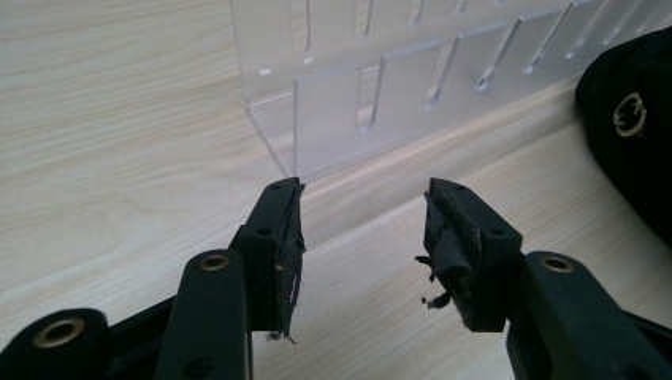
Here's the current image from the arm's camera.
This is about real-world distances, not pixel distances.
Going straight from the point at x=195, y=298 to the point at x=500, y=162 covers 19 cm.
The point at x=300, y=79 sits 12 cm from the camera.
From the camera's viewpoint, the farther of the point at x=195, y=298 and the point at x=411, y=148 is the point at x=411, y=148.
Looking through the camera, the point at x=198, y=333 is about 5 cm away.
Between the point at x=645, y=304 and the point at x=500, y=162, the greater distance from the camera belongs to the point at x=500, y=162.
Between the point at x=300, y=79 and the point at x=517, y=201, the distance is 14 cm.
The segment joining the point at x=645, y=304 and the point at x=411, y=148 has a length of 14 cm.
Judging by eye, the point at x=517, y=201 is 19 cm from the camera.
